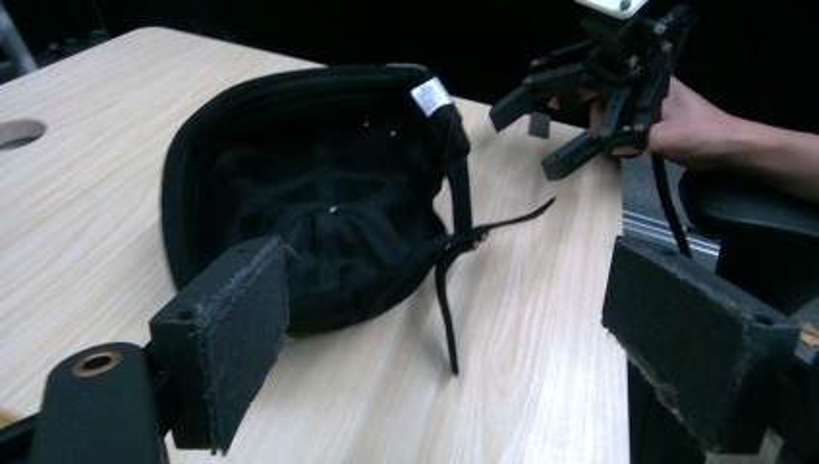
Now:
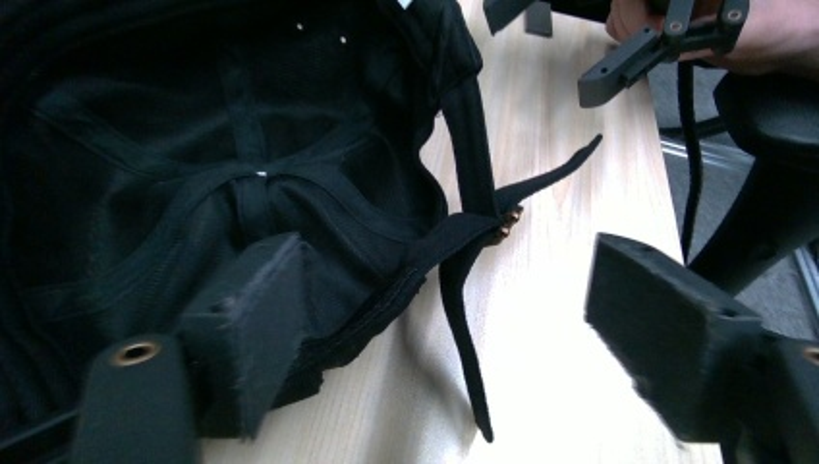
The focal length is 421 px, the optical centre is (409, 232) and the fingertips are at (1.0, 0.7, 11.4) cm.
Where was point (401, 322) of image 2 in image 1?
[410, 308]
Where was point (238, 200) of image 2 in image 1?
[317, 223]
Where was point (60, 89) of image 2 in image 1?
[228, 153]
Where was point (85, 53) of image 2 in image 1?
[246, 133]
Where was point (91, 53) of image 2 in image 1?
[249, 134]
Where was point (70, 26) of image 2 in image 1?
[244, 119]
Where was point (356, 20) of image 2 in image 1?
[401, 122]
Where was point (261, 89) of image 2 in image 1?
[337, 162]
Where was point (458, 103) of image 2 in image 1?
[455, 171]
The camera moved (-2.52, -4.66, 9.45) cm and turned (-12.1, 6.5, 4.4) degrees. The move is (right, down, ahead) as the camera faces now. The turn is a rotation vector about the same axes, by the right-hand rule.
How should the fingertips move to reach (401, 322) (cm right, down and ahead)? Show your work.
Match in image 1: (410, 308)
Lens distortion: small
Corrected for the turn = (410, 308) rotated by (12.1, -6.5, -4.4) degrees = (365, 220)
Disparity in y = 220 - 322 = -102 px
Pixels from centre = 220 - 232 = -12 px
Depth = (focal length * move down - pixels from centre * move ahead) / disparity = (421 * (-4.66) - (-12) * 9.45) / (-102) = (-1961.86 - (-113.4)) / (-102) = -1848.46 / (-102) = 18.1 cm
Right of the camera = (x - centre x) * depth / focal length = (401 - 409) * 18.1 / 421 = -0.3 cm
Down from the camera = (y - centre y) * depth / focal length = (322 - 232) * 18.1 / 421 = 3.9 cm
Offset = (right, down, depth) - fingertips = (-0.3, 3.9, 18.1) - (1.0, 0.7, 11.4) = (-1.3, 3.2, 6.7) cm
Between the fingers? no
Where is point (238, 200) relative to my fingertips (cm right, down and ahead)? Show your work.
Match in image 1: (317, 223)
Lens distortion: small
Corrected for the turn = (317, 223) rotated by (12.1, -6.5, -4.4) degrees = (258, 140)
Disparity in y = 140 - 200 = -60 px
Pixels from centre = 140 - 232 = -92 px
Depth = (focal length * move down - pixels from centre * move ahead) / disparity = (421 * (-4.66) - (-92) * 9.45) / (-60) = (-1961.86 - (-869.4)) / (-60) = -1092.46 / (-60) = 18.2 cm
Right of the camera = (x - centre x) * depth / focal length = (238 - 409) * 18.2 / 421 = -7.4 cm
Down from the camera = (y - centre y) * depth / focal length = (200 - 232) * 18.2 / 421 = -1.4 cm
Offset = (right, down, depth) - fingertips = (-7.4, -1.4, 18.2) - (1.0, 0.7, 11.4) = (-8.4, -2.1, 6.8) cm
Between the fingers? no
